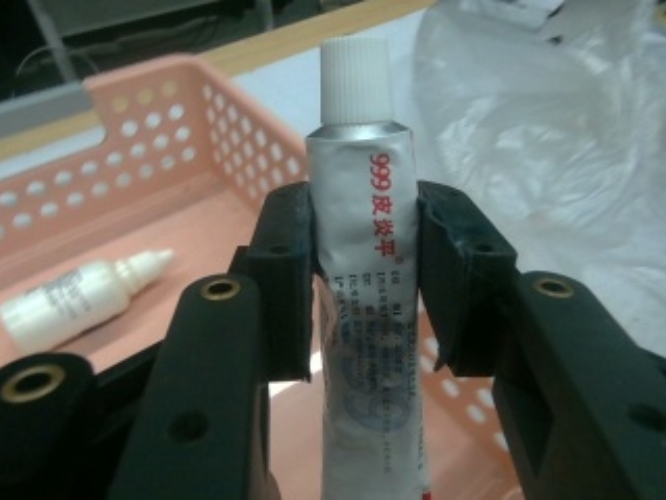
(1) Tell me if pixel column 163, row 169 is farther away than pixel column 275, row 63. Write 1 for yes and 0 for no.
Solution: 0
(2) I need to know: is pixel column 631, row 236 nearer the camera than pixel column 594, row 388 is? Write 1 for yes and 0 for no.
Solution: 0
(3) From this vantage point, how far off is pixel column 598, row 207? I need it in millimetres.
Solution: ~308 millimeters
(4) Between pixel column 502, row 138 and pixel column 598, row 207, what's the distance? I need it in millimetres.
Solution: ~90 millimeters
(5) Find the depth of pixel column 46, row 23. I need it in millimetres.
Solution: ~1356 millimeters
(6) Quick check: how far is pixel column 631, row 236 from pixel column 163, row 169? I need it in millimetres.
Solution: ~311 millimeters
(7) How far is pixel column 502, row 138 from where the picture was taken? I need it in millimetres.
Solution: ~356 millimeters
(8) Measure pixel column 46, row 23 to pixel column 275, row 63, straight line. I need it in millimetres.
Solution: ~1318 millimeters
